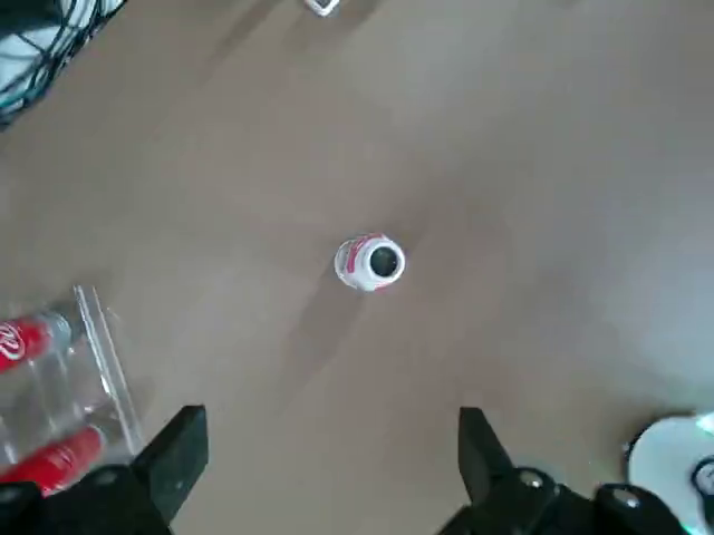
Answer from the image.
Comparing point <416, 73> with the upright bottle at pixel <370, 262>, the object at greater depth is point <416, 73>.
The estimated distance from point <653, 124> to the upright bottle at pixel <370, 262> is 54.1 centimeters.
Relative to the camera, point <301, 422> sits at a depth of 58.5 centimeters.
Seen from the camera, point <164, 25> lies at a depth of 55.5 centimeters.
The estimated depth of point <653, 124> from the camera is 64.7 centimeters.
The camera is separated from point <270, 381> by 57.9 centimeters.
